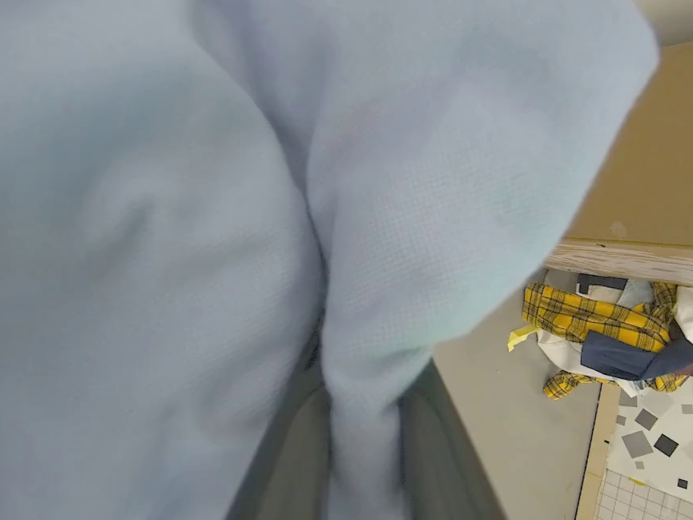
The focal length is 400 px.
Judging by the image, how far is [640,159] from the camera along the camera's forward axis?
0.410 meters

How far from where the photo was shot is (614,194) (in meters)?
0.418

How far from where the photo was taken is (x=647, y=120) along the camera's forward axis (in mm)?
415

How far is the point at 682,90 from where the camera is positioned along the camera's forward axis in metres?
0.397

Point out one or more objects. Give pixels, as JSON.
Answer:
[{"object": "blue garment", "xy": [95, 212]}]

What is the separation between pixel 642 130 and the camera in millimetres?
416

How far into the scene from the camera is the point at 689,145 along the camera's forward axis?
0.378m
